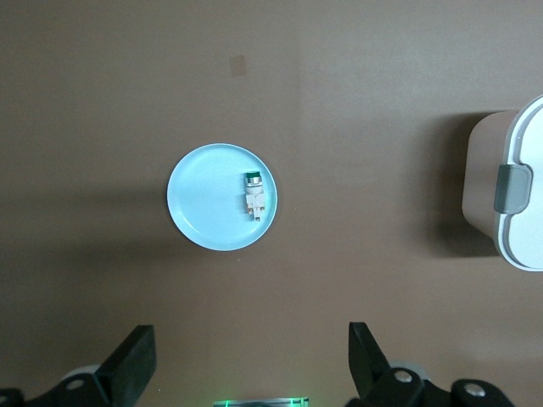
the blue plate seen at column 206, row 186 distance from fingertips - 42.6 cm
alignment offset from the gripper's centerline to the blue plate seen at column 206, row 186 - 10.7 cm to the left, 6.3 cm up
